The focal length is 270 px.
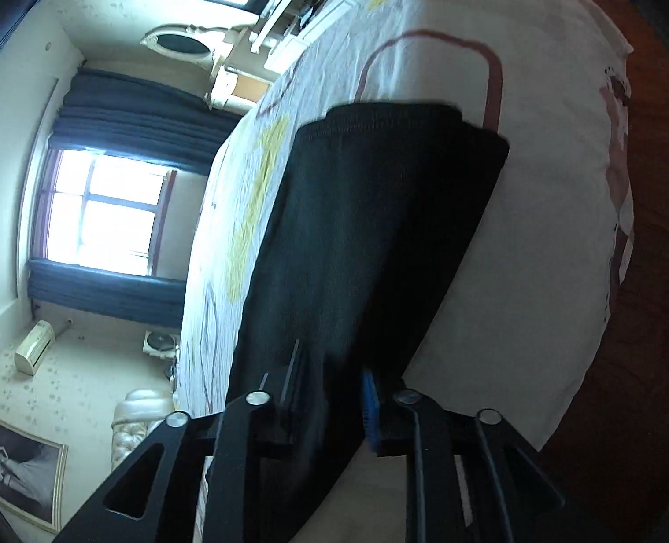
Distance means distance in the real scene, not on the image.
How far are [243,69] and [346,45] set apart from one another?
1.986 metres

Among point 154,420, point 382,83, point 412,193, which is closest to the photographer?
point 412,193

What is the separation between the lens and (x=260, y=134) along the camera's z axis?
0.392m

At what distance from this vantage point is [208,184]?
4.489 ft

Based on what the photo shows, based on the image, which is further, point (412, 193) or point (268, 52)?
point (268, 52)

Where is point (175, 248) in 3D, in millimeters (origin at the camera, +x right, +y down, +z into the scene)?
(-1838, -273, 2752)

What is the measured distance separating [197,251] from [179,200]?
2065 millimetres

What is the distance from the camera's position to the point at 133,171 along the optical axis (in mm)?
2313

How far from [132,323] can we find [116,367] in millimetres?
679

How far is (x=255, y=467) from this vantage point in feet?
0.161

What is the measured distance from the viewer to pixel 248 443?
5.4 centimetres

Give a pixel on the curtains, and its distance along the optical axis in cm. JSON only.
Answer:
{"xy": [123, 130], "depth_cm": 193.2}

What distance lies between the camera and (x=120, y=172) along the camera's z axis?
222.5 centimetres

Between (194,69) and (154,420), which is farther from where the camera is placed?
(194,69)

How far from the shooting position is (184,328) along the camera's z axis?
119.9 centimetres

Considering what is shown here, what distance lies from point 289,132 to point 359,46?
4.70 inches

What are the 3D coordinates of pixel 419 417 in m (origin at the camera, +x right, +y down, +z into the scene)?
(0.023, 0.040, 0.064)

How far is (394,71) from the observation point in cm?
12.5
